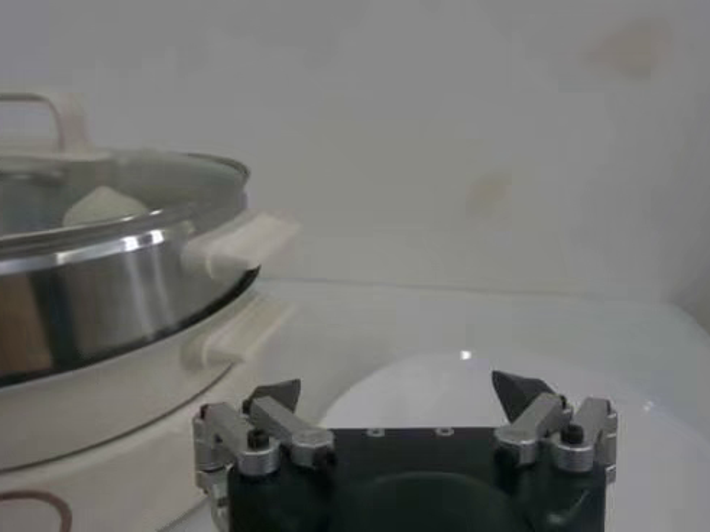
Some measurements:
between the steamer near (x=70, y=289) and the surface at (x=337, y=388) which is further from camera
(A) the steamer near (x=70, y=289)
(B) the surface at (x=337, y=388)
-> B
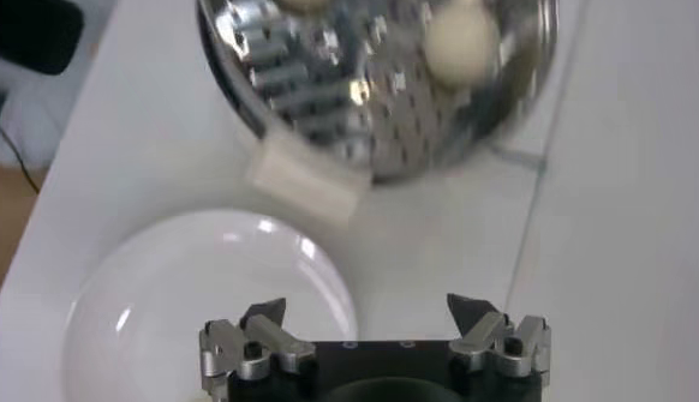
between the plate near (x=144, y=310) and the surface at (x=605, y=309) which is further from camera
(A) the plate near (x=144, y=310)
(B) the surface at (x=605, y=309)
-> B
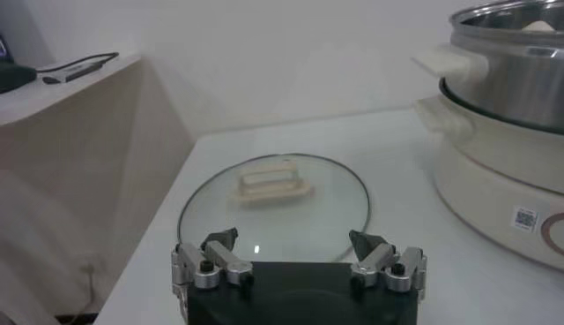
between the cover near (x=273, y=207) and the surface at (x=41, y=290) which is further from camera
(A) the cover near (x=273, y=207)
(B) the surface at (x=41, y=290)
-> B
